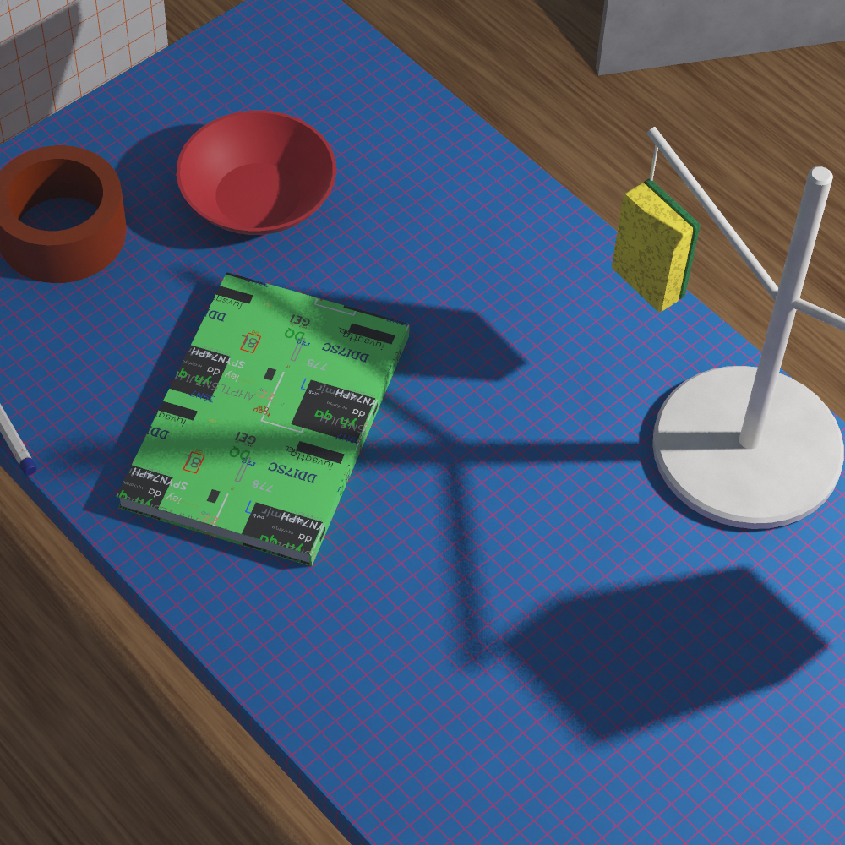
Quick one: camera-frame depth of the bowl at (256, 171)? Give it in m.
1.82 m.
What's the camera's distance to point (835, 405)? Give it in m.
2.57 m.
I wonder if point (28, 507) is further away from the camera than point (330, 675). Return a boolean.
True
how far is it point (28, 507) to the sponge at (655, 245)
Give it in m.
1.10 m.
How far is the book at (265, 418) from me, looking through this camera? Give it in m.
1.66 m.
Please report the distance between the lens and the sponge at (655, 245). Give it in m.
1.58 m.
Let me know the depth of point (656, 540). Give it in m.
1.63 m.
